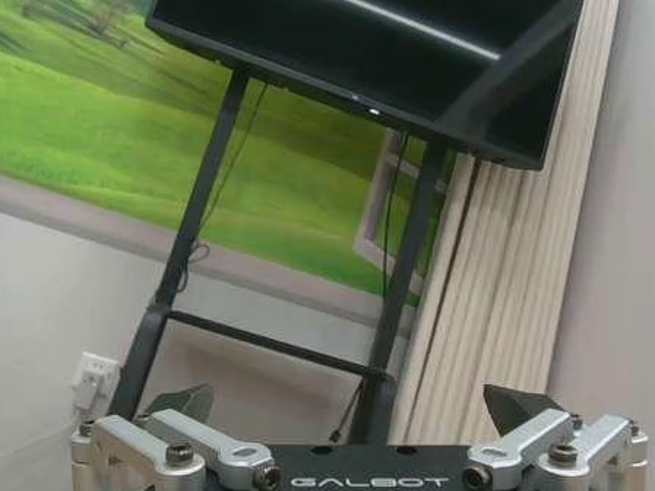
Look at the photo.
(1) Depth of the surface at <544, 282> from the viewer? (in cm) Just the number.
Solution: 144.0
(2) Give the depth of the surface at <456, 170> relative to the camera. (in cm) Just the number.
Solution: 148.3
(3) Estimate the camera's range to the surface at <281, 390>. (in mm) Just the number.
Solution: 1394
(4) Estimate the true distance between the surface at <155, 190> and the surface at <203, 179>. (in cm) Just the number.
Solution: 16.9
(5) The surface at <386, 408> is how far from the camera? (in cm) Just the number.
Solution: 118.4
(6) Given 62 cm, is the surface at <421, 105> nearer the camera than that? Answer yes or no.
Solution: no
